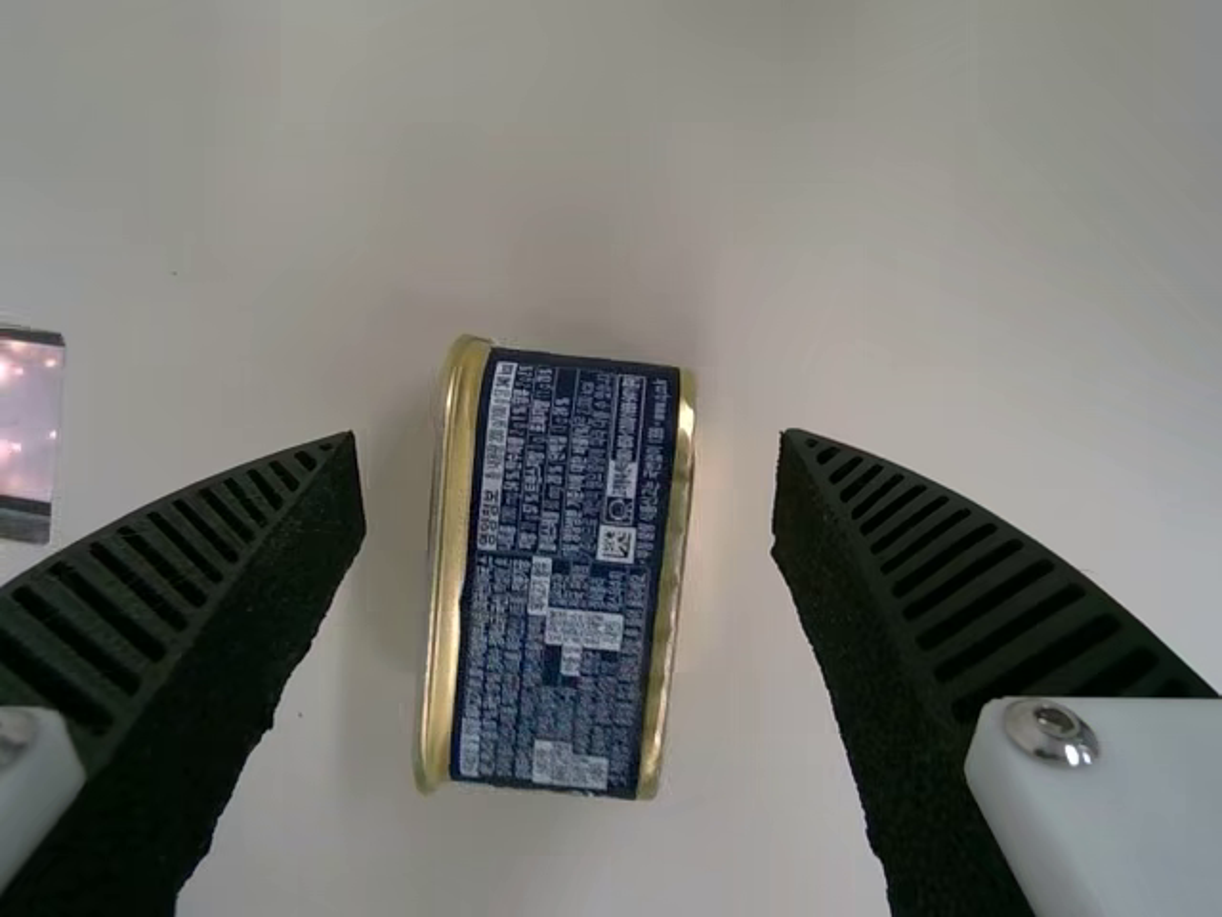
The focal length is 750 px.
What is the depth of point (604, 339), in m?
0.194
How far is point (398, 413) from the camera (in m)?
0.199
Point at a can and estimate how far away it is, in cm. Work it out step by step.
Pixel: (575, 572)
Edges: (536, 790), (574, 356)
Size in the image = √((574 - 536)² + (790 - 356)²) = 436 px
Actual size ≈ 8.9 cm
Distance from the camera = focal length × actual size / size in the image = 750 × 8.9 / 436 = 15.3 cm
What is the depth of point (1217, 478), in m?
0.189
